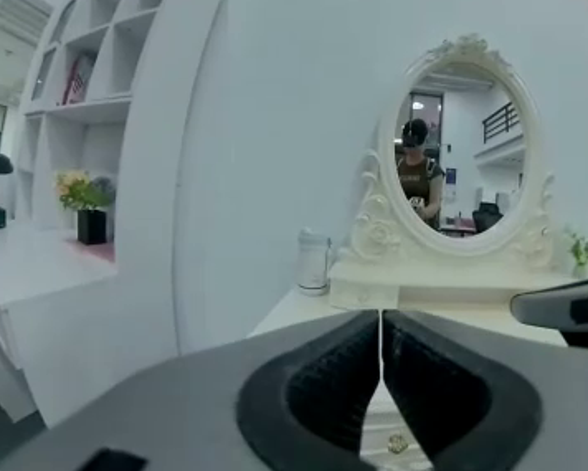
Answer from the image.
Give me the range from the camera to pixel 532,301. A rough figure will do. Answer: 14cm.
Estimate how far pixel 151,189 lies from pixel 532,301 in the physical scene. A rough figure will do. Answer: 98cm.
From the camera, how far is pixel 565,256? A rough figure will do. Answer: 48cm.
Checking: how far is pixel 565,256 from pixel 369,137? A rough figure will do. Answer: 76cm.
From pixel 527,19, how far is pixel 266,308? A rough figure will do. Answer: 147cm.
